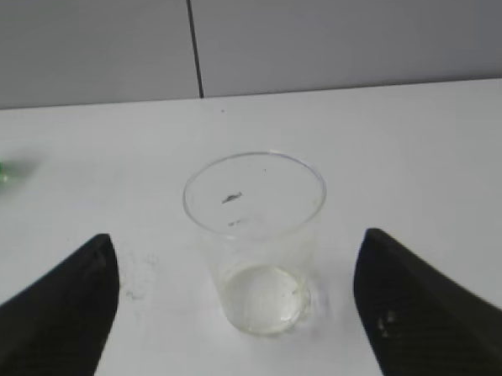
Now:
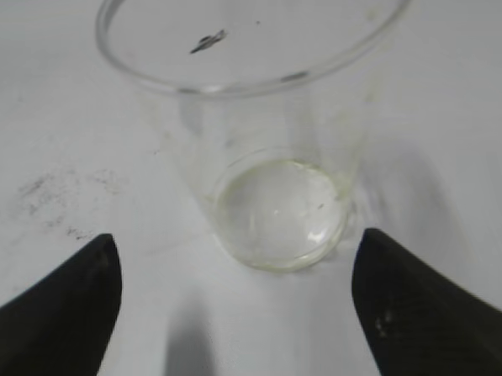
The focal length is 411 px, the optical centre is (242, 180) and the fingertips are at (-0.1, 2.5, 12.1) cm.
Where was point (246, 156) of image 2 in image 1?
[247, 261]
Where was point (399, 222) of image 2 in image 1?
[337, 316]
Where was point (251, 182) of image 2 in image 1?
[248, 277]
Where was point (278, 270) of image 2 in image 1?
[258, 334]
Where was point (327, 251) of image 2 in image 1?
[288, 326]
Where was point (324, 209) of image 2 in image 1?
[291, 300]
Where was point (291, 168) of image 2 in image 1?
[272, 271]
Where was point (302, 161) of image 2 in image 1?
[280, 267]
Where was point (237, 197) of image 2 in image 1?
[239, 285]
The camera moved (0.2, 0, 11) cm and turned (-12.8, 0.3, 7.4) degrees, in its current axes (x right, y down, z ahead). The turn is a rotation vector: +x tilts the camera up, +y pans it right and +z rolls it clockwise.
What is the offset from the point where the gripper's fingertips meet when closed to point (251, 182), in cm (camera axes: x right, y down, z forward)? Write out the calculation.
Same point in image 1: (248, 277)
Lens distortion: small
Without the rotation = (248, 277) rotated by (12.8, -0.3, -7.4) degrees = (252, 182)
Disparity in x = 252 - 251 = 1 px, too small to triangulate
Estimated depth ~ 18.1 cm
Right of the camera = (x - centre x) * depth / focal length = (251 - 242) * 18.1 / 411 = 0.4 cm
Down from the camera = (y - centre y) * depth / focal length = (182 - 180) * 18.1 / 411 = 0.1 cm
Offset = (right, down, depth) - fingertips = (0.4, 0.1, 18.1) - (-0.1, 2.5, 12.1) = (0.5, -2.4, 6.0) cm
Would closing now pinch that exact spot? no
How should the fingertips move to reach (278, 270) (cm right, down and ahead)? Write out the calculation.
Same point in image 1: (258, 334)
Lens distortion: small
Without the rotation = (258, 334) rotated by (12.8, -0.3, -7.4) degrees = (268, 233)
Disparity in y = 233 - 270 = -37 px
Pixels from centre = 233 - 180 = 53 px
Depth = (focal length * move down - pixels from centre * move ahead) / disparity = (411 * 0 - 53 * 11) / (-37) = (0 - 583) / (-37) = -583 / (-37) = 15.8 cm
Right of the camera = (x - centre x) * depth / focal length = (278 - 242) * 15.8 / 411 = 1.4 cm
Down from the camera = (y - centre y) * depth / focal length = (270 - 180) * 15.8 / 411 = 3.5 cm
Offset = (right, down, depth) - fingertips = (1.4, 3.5, 15.8) - (-0.1, 2.5, 12.1) = (1.5, 1.0, 3.7) cm
Would closing now pinch that exact spot? no
